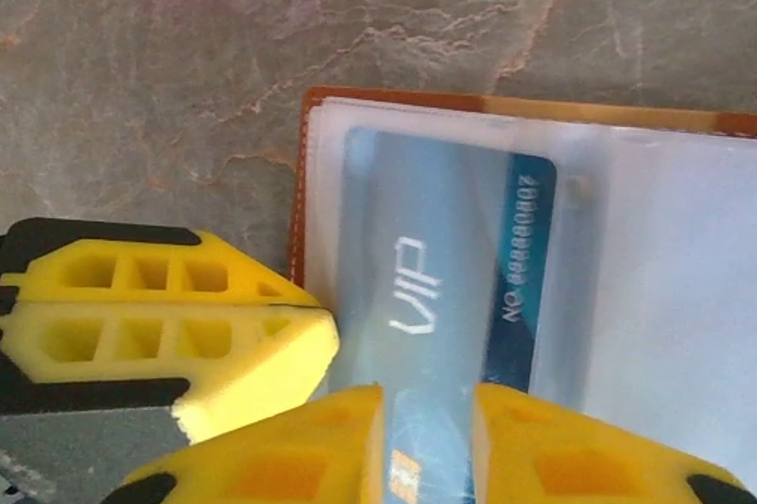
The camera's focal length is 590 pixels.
how far sideways is the blue card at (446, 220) from the tool tip
=> right: 3 mm
How much do I need to move up or down, in my own frame, to center the gripper on the blue card?
=> up: 16 mm
Does the TCP fall short of the blue card after 20 mm along its heading?
=> yes
